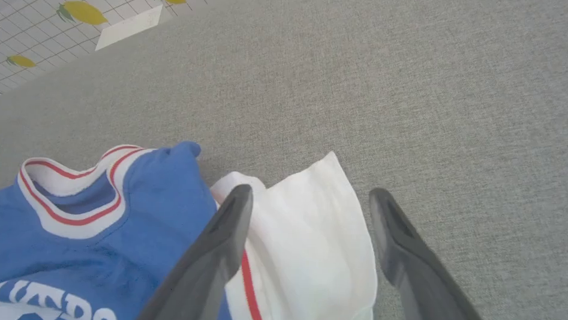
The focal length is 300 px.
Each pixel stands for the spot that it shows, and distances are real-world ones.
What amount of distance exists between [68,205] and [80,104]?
0.458 ft

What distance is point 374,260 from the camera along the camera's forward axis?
148mm

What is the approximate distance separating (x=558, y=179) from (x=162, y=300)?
182mm

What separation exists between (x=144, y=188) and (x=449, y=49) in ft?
0.705

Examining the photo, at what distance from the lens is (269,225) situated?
170 millimetres

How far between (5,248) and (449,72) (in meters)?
0.354

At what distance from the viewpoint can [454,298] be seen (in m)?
0.063

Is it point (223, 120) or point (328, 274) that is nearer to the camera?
point (328, 274)

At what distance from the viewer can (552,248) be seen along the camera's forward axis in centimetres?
12.8

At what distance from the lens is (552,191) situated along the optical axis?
0.452ft

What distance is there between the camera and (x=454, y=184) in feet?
0.508

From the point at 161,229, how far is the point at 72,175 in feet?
0.427

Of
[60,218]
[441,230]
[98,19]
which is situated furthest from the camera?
[98,19]

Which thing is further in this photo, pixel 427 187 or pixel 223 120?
pixel 223 120

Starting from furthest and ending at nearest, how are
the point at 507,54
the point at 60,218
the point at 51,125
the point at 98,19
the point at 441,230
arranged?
1. the point at 98,19
2. the point at 51,125
3. the point at 60,218
4. the point at 507,54
5. the point at 441,230

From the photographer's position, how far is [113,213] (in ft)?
0.693

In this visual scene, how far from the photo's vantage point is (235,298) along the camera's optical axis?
151 millimetres

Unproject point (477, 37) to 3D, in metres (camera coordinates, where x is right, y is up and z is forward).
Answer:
(0.129, 0.081, 0.190)

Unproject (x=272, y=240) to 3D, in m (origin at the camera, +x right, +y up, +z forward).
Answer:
(-0.006, -0.045, 0.166)

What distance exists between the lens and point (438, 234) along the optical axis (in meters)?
0.147

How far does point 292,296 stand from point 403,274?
0.092 meters

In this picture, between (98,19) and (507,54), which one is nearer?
(507,54)

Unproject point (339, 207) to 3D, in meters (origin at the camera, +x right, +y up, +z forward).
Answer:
(0.032, -0.027, 0.167)
